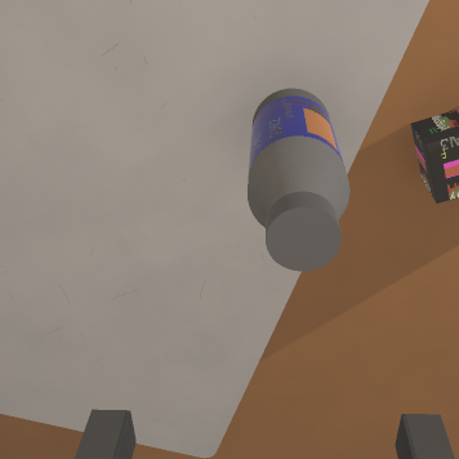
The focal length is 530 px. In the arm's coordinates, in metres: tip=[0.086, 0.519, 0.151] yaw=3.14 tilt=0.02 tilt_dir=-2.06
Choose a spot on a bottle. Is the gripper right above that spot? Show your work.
Bottle: at (297, 179)
Spot straight below the gripper: (266, 201)
Offset right in the image ≈ 0.013 m
Offset up in the image ≈ 0.010 m
Image right, in the arm's axes = (cos(yaw), sin(yaw)) = (cos(3.14), sin(3.14)) = (-1.000, 0.002)
Image up, in the arm's axes = (-sin(yaw), cos(yaw)) = (-0.002, -1.000)
Move = offset right × image right + offset up × image up = 0.013 × (-1.000, 0.002) + 0.010 × (-0.002, -1.000) = (-0.013, -0.010) m
Target = tip + move = (0.086, 0.519) + (-0.013, -0.010) = (0.073, 0.509) m
Length of the move = √((-0.013)² + (-0.010)²) = 0.016 m
Lined up (within 0.02 m)? 0.016 < 0.02, so yes
